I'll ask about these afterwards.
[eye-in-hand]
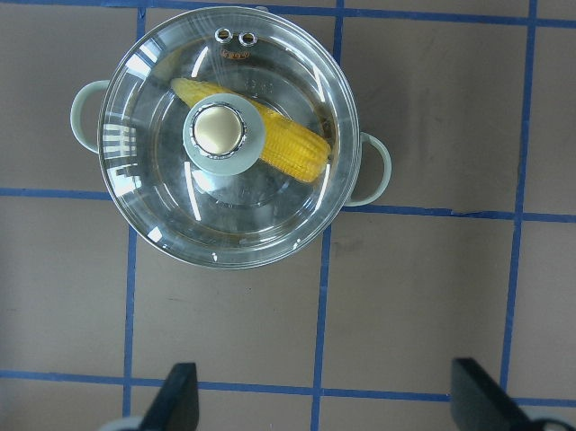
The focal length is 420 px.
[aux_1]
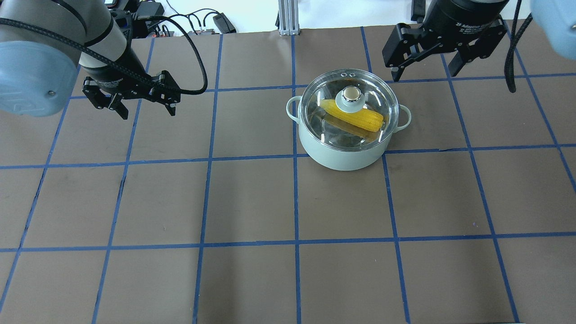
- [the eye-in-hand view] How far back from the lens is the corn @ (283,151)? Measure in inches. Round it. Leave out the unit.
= 17
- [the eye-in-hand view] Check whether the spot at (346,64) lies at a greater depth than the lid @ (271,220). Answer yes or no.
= yes
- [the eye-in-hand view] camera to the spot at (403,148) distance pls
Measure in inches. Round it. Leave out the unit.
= 20
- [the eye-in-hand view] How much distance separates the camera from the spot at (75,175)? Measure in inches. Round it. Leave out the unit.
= 20
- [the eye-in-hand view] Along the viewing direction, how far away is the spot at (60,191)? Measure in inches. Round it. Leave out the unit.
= 20
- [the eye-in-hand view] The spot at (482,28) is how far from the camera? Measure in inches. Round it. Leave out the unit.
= 20
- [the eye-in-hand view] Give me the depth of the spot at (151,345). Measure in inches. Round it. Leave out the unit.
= 21
